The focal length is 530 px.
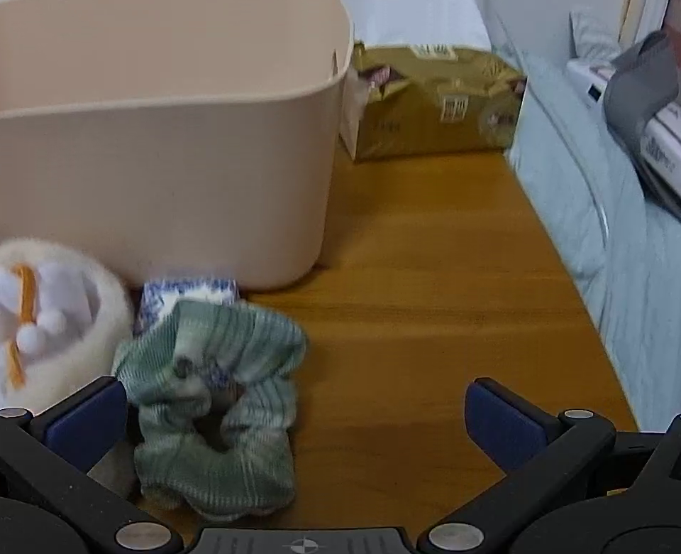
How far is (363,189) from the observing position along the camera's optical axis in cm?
35.1

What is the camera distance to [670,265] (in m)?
0.431

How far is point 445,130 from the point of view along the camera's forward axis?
1.204 feet

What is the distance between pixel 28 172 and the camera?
192mm

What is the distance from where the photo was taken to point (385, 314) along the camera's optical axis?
27.5 centimetres

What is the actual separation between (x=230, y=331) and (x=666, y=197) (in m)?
0.451

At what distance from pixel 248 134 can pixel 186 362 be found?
88mm

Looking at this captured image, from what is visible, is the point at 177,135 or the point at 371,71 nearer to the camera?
the point at 177,135

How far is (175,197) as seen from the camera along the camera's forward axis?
21.2 cm

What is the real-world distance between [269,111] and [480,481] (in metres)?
0.174

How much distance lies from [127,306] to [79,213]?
48mm

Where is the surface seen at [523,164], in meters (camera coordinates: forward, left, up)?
(0.396, -0.145, 0.087)

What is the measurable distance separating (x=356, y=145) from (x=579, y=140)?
0.674ft

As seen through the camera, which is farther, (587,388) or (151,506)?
(587,388)

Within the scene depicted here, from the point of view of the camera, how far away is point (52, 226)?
0.219 m

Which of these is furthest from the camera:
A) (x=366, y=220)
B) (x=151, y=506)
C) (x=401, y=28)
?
(x=401, y=28)

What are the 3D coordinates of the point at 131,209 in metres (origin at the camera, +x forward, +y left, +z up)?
(0.214, 0.090, 0.029)

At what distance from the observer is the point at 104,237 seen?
0.743ft

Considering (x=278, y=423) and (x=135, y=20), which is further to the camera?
(x=135, y=20)

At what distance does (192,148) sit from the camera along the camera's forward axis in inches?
7.64

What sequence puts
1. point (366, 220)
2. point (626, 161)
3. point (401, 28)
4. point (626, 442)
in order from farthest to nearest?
point (626, 161), point (401, 28), point (366, 220), point (626, 442)

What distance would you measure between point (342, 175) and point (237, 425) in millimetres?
210

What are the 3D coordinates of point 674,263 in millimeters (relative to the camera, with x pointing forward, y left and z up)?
(431, -318, 10)
